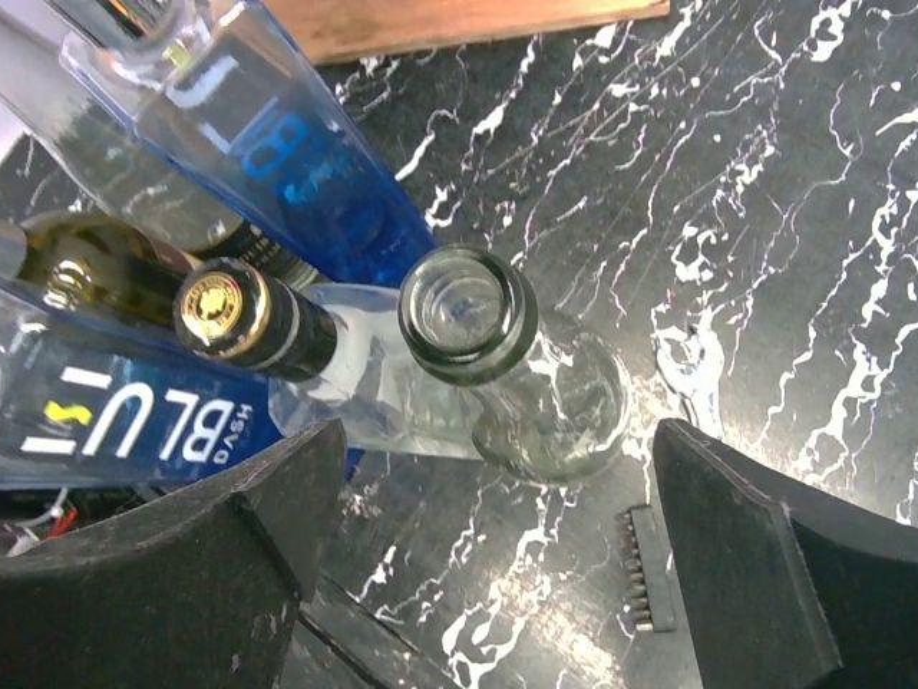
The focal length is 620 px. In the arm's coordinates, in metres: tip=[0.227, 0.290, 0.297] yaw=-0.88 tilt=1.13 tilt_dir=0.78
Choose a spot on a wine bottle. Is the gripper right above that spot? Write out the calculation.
Wine bottle: at (81, 254)
Going straight down, the gripper lands at: (571, 477)
Error right in the image ~ -0.202 m
Error up in the image ~ 0.094 m
Image right, in the arm's axes = (cos(yaw), sin(yaw)) = (cos(-0.88), sin(-0.88)) = (0.637, -0.771)
Image up, in the arm's axes = (-sin(yaw), cos(yaw)) = (0.771, 0.637)
Move = error right * image right + error up * image up = -0.202 * (0.637, -0.771) + 0.094 * (0.771, 0.637) = (-0.056, 0.216) m
Target = tip + move = (0.227, 0.290) + (-0.056, 0.216) = (0.171, 0.506) m
Length of the move = sqrt((-0.056)**2 + 0.216**2) = 0.223 m
Lined up (within 0.02 m)? 0.223 >= 0.02, so no
